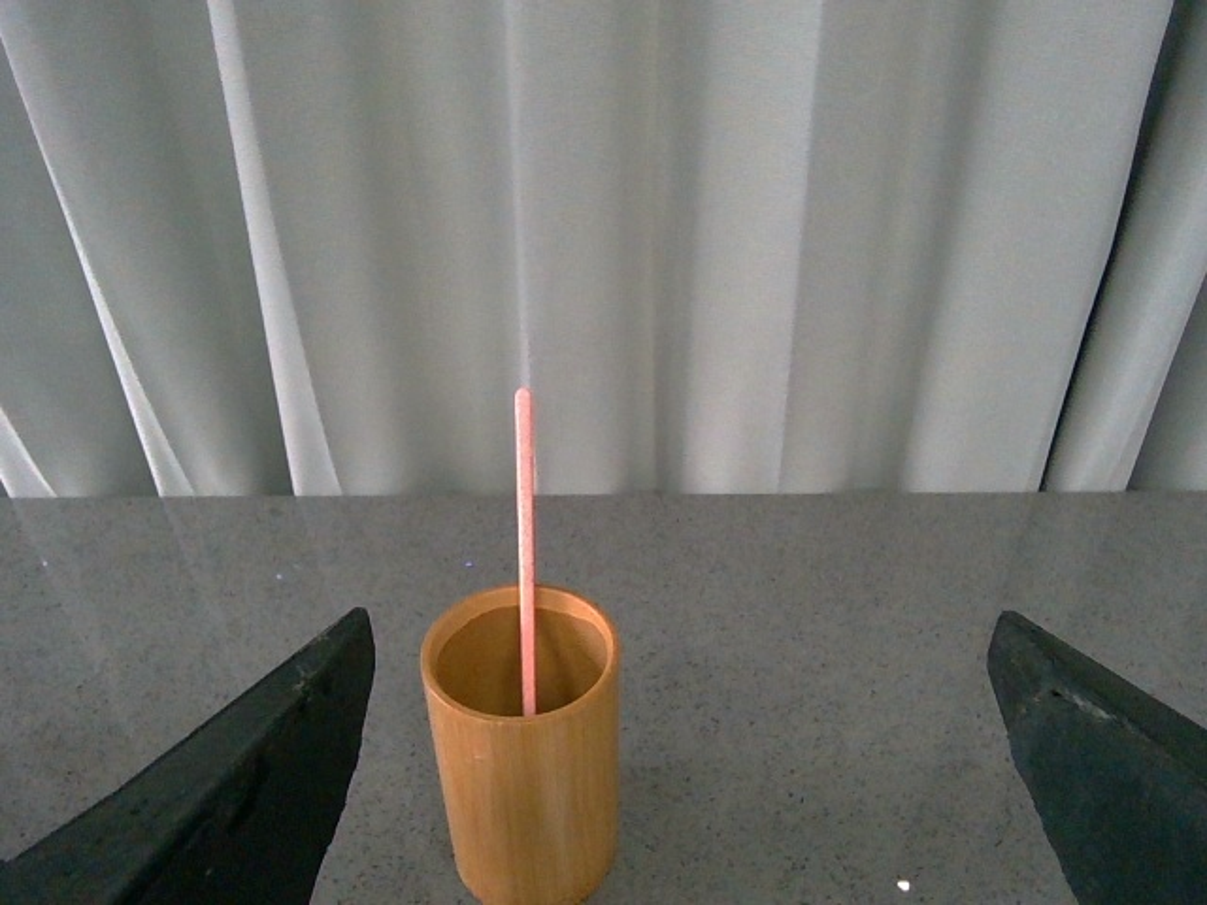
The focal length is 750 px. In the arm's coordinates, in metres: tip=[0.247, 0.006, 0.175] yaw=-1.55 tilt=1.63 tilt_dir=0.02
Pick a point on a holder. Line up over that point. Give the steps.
Holder: at (523, 745)
Where the gripper would land: below the image
Gap right in the image ≈ -0.043 m
Gap up in the image ≈ 0.125 m
Image right, in the arm's axes = (cos(yaw), sin(yaw)) = (cos(-1.55), sin(-1.55)) = (0.021, -1.000)
Image up, in the arm's axes = (-sin(yaw), cos(yaw)) = (1.000, 0.021)
Move = gap right × image right + gap up × image up = -0.043 × (0.021, -1.000) + 0.125 × (1.000, 0.021) = (0.124, 0.046) m
Goal = tip + move = (0.247, 0.006) + (0.124, 0.046) = (0.371, 0.052) m
Length of the move = √(0.124² + 0.046²) = 0.132 m
Lined up before moving (within 0.02 m)? 0.132 ≥ 0.02, so no
